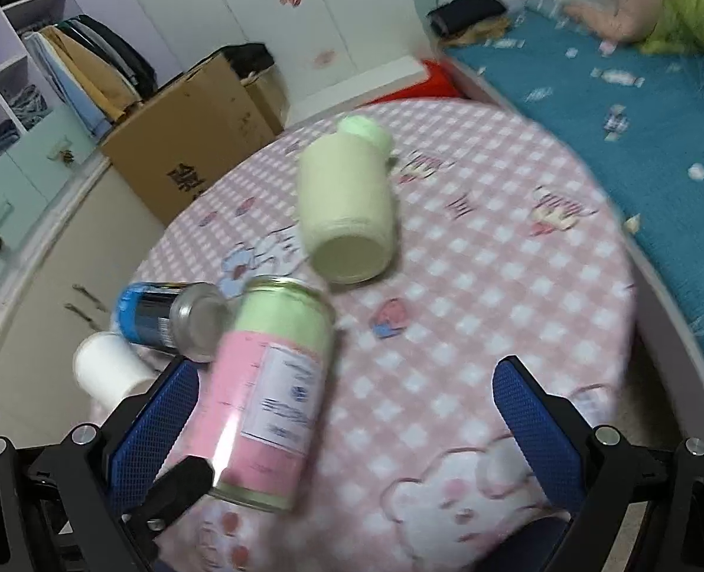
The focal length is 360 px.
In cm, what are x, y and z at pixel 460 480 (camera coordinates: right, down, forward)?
(5.7, 10.3, 16.6)

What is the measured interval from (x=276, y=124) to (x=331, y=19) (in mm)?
573

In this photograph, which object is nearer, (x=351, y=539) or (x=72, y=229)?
(x=351, y=539)

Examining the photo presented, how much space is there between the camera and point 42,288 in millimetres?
687

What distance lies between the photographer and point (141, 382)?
0.810 ft

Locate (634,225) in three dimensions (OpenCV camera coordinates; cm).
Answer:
(49.7, -9.4, 49.3)

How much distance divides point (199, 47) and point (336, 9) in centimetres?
65.6

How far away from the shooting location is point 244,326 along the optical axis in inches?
7.93

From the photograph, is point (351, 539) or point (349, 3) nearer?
point (351, 539)

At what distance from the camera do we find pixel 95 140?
1027 mm

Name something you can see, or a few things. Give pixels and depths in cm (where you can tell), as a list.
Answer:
- cardboard box [191,151]: 100.8 cm
- blue cover [698,157]

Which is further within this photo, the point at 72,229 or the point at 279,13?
the point at 279,13

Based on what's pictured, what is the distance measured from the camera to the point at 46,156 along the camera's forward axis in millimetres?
821

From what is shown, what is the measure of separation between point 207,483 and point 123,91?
4.866 feet

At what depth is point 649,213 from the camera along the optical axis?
0.48 m

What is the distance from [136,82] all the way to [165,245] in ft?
4.15

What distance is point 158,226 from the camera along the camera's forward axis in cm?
120.1

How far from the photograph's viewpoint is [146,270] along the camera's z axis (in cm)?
46.1
